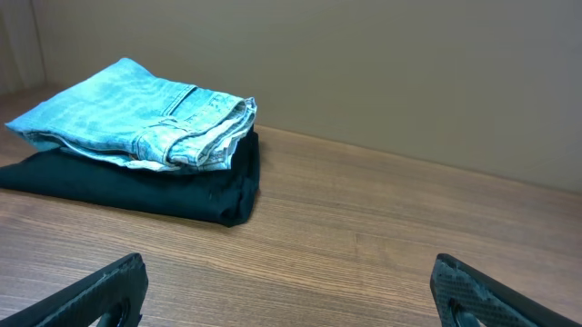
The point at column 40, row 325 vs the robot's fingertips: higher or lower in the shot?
lower
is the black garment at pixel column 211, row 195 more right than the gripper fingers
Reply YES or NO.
NO
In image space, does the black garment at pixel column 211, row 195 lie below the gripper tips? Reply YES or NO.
NO
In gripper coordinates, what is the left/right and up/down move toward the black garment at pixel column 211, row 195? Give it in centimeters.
left by 9 centimeters, then down by 11 centimeters
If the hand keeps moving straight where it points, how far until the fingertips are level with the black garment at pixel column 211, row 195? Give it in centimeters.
~22 centimeters
